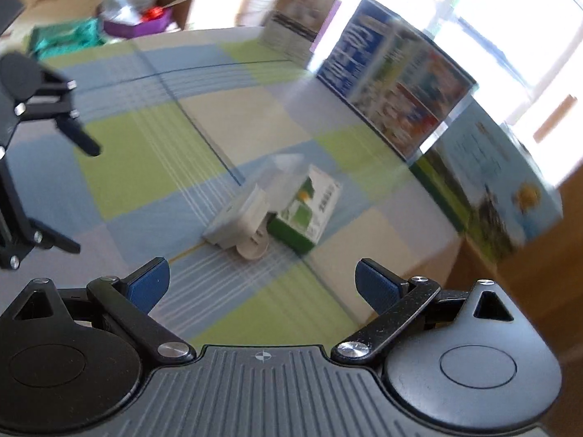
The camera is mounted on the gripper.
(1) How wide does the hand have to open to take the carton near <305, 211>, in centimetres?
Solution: 5.0 centimetres
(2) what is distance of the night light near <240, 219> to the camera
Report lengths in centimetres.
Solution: 26.8 centimetres
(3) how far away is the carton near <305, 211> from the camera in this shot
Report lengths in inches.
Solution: 12.9 inches
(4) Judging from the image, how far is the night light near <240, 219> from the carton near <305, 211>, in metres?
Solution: 0.091 metres
